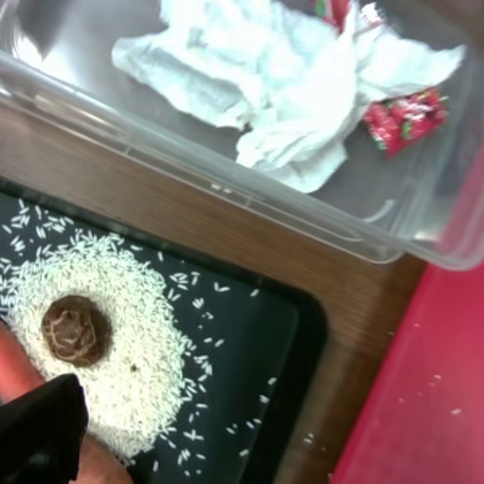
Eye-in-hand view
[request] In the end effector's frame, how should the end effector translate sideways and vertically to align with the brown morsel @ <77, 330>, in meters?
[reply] Left by 0.128 meters and down by 0.083 meters
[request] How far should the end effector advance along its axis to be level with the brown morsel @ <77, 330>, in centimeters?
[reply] 13.1 centimeters
